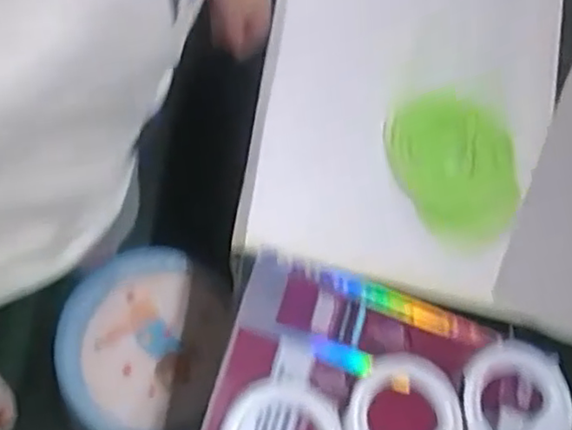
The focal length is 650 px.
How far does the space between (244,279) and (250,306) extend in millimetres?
31

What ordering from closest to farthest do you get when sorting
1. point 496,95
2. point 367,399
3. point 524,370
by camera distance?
point 367,399
point 524,370
point 496,95

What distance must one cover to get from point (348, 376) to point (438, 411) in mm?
109

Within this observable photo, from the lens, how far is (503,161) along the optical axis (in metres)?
0.831

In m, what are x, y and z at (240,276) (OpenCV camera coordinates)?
(-0.051, 0.069, 0.705)

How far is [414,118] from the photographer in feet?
2.735

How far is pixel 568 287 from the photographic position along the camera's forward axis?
3.496 feet

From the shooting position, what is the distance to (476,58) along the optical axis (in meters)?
0.889

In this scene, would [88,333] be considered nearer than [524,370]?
No

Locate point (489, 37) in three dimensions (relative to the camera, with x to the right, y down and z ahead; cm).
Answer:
(25.0, -21.7, 90.3)

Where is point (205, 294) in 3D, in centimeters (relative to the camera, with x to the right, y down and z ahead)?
(-12.2, 12.1, 95.5)

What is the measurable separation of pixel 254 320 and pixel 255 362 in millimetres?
45

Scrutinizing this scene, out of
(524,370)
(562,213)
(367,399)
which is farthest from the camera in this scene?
(562,213)

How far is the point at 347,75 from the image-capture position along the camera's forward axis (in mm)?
842

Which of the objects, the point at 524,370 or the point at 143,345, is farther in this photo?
the point at 143,345

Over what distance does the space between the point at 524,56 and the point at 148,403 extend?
2.219 ft

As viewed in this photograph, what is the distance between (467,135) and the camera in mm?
828

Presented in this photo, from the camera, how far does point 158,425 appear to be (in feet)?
2.919

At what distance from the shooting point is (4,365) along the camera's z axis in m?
1.240

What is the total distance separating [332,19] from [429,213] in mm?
277

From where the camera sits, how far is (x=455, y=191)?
81.6 cm

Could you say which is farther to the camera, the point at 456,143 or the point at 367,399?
the point at 456,143

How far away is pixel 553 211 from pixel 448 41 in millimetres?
389
